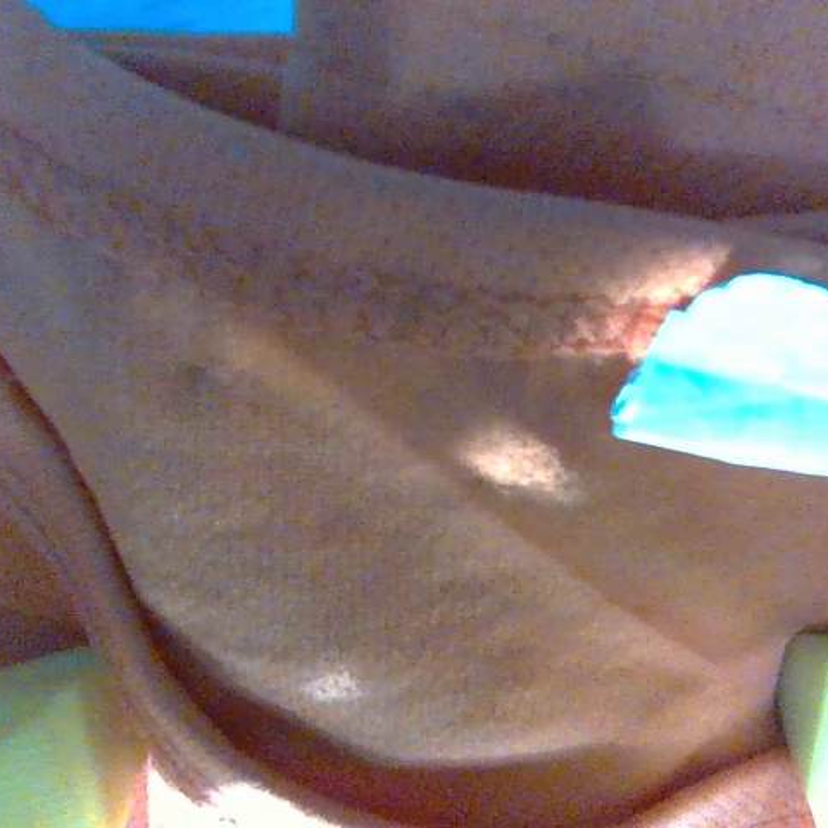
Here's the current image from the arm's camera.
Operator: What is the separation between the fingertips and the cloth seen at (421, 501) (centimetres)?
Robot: about 3.0 centimetres
